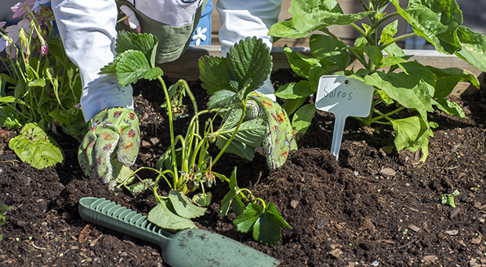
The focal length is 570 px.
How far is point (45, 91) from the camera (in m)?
0.996
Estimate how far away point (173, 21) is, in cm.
99.3
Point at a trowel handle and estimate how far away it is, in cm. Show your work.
Pixel: (121, 220)
Opposite edges: (79, 202), (169, 239)
Apparent size = √((169 - 79)² + (239 - 202)²) = 97 px
Real size ≈ 13.0 cm
Depth = focal length × real size / apparent size = 570 × 13.0 / 97 = 76.4 cm
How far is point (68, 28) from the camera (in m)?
0.849
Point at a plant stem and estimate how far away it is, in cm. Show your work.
Pixel: (171, 133)
Opposite edges: (160, 76), (176, 187)
Apparent size = √((176 - 160)² + (187 - 76)²) = 112 px
Real size ≈ 16.0 cm
Depth = focal length × real size / apparent size = 570 × 16.0 / 112 = 81.4 cm
